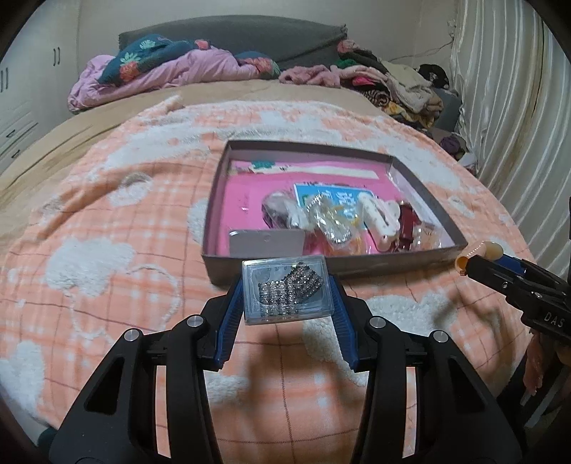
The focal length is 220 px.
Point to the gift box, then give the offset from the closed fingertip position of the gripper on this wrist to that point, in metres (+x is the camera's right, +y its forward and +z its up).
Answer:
(357,266), offset (0.064, 0.055, 0.000)

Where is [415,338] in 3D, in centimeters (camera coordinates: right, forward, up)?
(5.1, 6.7, -4.4)

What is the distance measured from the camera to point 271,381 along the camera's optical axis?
0.133 metres

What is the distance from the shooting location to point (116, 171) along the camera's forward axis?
0.252 m

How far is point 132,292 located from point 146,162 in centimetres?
21.0

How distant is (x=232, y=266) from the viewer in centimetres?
16.4

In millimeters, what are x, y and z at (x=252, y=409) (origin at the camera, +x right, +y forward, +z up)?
(-23, 115, -130)

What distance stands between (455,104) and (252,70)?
66.24 inches

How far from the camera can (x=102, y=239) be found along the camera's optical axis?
196mm

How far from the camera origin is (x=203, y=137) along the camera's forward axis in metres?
0.387

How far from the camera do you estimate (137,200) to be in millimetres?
247

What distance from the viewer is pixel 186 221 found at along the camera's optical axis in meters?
0.234

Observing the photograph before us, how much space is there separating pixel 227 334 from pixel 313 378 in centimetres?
10.5

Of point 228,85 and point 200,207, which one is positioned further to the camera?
point 228,85

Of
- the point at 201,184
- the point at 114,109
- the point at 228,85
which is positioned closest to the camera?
the point at 201,184

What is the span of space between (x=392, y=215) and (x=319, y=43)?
2.036 meters

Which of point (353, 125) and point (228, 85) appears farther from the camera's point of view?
point (228, 85)

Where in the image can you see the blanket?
(107,232)

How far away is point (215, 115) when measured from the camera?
528mm
